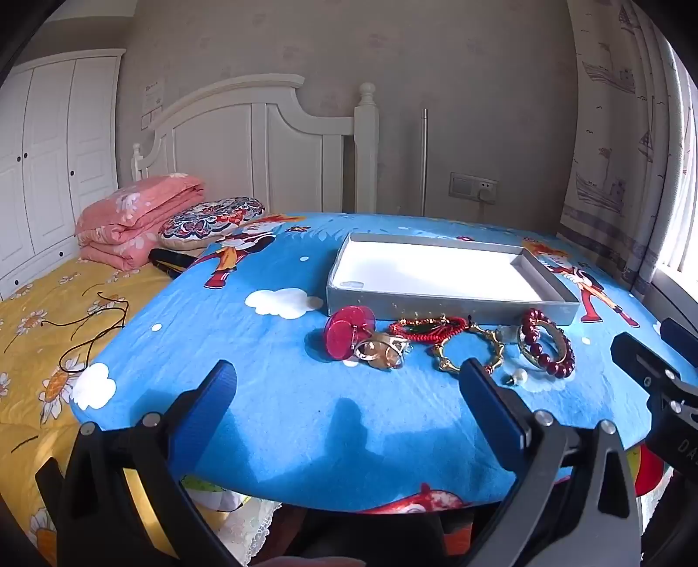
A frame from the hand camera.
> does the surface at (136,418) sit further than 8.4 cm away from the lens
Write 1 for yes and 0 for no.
1
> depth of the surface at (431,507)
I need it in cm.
I'd say 10.8 cm.
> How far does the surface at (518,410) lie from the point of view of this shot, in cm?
Roughly 6.5 cm.
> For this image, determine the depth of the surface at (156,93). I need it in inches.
About 39.6 in.
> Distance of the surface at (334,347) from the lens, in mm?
205 mm, roughly.
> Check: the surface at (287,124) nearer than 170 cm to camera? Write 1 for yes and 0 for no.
1
